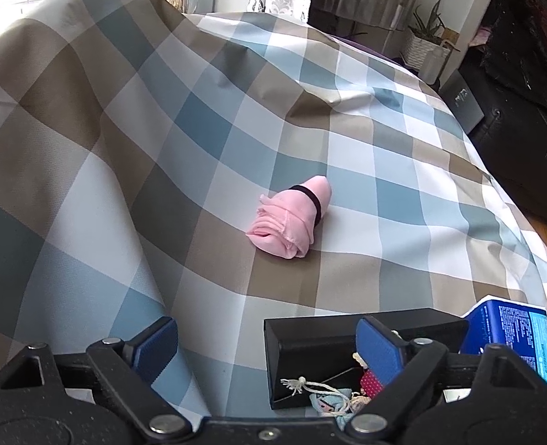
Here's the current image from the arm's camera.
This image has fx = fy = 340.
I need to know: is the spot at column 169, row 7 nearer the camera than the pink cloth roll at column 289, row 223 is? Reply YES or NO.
NO

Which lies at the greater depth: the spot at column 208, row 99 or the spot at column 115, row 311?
The spot at column 208, row 99

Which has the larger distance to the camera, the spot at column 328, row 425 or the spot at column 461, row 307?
The spot at column 461, row 307

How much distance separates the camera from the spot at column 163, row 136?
~11.3 inches

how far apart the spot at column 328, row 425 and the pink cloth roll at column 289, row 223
~9.3 inches

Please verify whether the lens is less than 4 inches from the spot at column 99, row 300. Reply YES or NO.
NO

